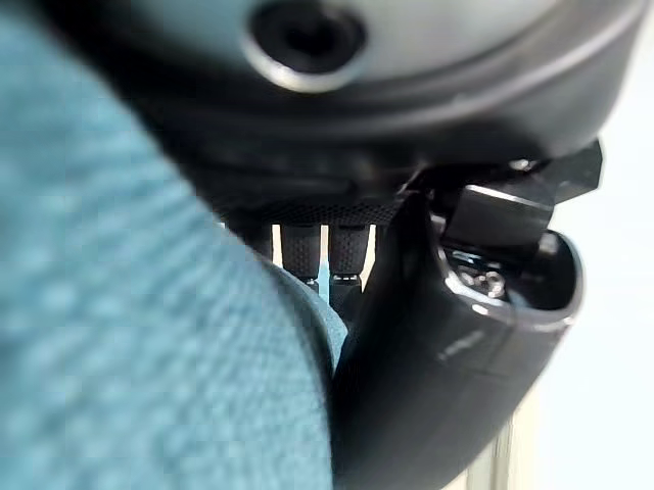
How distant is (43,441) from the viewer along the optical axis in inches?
1.34

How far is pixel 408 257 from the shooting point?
64mm

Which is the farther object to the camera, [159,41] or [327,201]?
[327,201]

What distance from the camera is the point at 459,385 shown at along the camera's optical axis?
62 millimetres

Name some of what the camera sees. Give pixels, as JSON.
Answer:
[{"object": "blue cloth", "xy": [154, 348]}]

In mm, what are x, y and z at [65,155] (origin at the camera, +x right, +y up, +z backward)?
(-35, 13, -39)

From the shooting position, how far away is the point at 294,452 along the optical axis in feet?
0.212

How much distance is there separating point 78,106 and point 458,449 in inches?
3.70

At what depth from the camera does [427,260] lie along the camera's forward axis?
0.059 meters

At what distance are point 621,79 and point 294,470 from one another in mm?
92

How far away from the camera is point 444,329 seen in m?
0.058

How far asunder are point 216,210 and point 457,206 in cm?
6.0

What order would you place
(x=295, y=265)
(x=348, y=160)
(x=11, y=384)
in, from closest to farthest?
(x=11, y=384), (x=348, y=160), (x=295, y=265)

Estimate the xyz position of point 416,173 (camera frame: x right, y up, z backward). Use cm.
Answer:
(1.5, 1.7, -6.3)

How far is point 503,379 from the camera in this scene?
0.061 metres

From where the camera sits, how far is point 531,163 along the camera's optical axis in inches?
2.42

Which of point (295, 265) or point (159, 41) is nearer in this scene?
point (159, 41)
